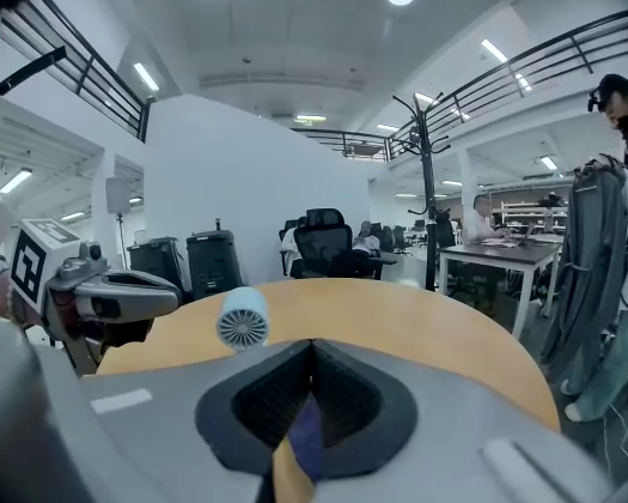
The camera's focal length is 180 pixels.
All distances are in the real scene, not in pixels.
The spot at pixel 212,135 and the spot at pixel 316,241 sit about 232 cm from each other.
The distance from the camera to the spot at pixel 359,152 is 424 cm.
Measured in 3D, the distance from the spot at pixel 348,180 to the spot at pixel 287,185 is 99 cm.
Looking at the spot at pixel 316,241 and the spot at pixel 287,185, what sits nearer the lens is the spot at pixel 316,241.
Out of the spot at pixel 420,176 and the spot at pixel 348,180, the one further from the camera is the spot at pixel 420,176.
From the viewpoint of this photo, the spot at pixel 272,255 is 250 cm away.
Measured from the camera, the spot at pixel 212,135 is 215 cm away.
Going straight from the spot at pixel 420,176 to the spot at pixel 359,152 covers 179 cm.
